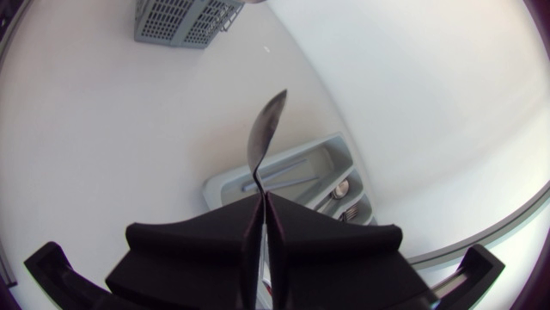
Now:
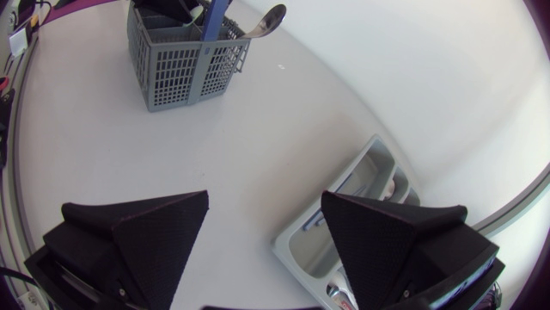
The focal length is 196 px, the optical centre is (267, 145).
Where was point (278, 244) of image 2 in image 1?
[208, 188]
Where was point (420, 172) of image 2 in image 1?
[377, 190]
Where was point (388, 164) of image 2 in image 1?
[345, 163]
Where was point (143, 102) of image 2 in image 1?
[133, 28]
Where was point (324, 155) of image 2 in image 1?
[282, 132]
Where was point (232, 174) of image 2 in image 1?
[187, 113]
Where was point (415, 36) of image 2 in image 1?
[405, 60]
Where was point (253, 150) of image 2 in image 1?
[214, 101]
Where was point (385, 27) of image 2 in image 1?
[378, 45]
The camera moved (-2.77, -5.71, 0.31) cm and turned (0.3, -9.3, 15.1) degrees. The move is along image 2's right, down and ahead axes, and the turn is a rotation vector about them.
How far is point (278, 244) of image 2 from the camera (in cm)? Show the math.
Match in image 1: (208, 188)
Lens distortion: too large to triangulate
Depth ~ 19.8 cm
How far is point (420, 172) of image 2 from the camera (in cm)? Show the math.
Match in image 1: (377, 190)
Lens distortion: too large to triangulate
Depth ~ 57.7 cm
